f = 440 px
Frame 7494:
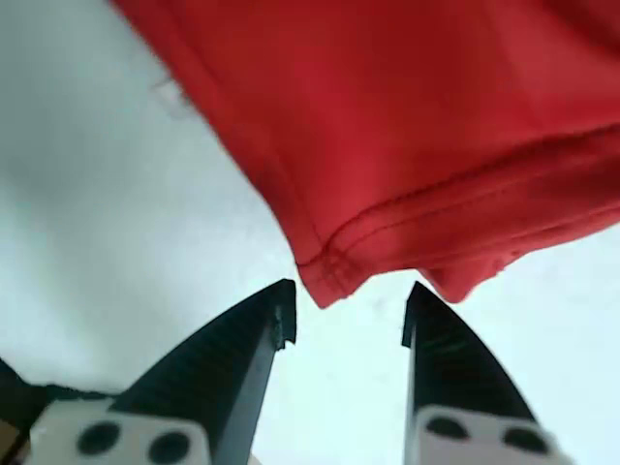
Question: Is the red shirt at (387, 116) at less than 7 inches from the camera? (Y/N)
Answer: Y

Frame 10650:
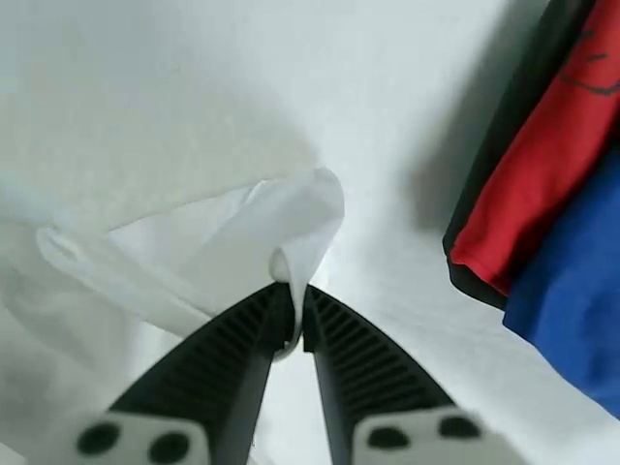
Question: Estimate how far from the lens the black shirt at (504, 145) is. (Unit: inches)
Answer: 7.6 inches

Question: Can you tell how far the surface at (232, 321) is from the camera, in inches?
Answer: 4.5 inches

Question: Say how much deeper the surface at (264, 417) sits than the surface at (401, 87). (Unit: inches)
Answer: 1.3 inches

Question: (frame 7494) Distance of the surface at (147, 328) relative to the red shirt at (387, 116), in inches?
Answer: 5.0 inches

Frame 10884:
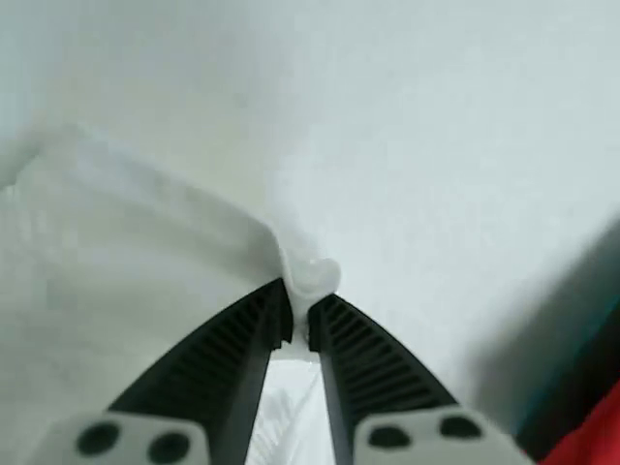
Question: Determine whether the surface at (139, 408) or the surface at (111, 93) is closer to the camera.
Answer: the surface at (139, 408)

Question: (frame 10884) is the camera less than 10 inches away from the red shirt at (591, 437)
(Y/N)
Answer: Y

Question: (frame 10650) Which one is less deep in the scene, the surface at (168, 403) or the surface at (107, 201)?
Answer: the surface at (168, 403)

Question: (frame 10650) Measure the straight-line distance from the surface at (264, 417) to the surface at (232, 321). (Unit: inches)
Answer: 6.2 inches

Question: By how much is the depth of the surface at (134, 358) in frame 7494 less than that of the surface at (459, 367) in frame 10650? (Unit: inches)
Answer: 2.3 inches

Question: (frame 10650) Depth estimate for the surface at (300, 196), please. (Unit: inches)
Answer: 8.7 inches

